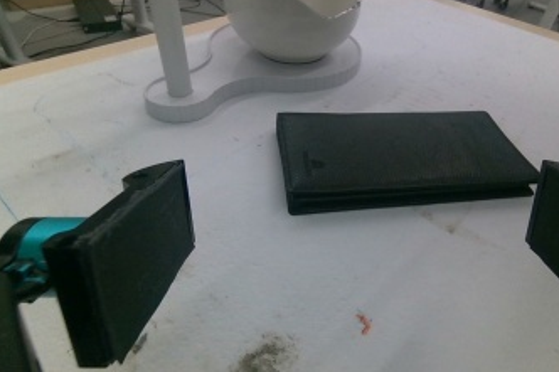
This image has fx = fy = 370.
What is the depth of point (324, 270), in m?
0.211
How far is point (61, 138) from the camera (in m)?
0.272
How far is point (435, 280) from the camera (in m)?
0.213
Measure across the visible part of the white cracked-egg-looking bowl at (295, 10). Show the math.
Physical size ≈ 12.2 cm
Edge pixels: (228, 15), (357, 15)
Apparent size = 357 − 228 = 129 px
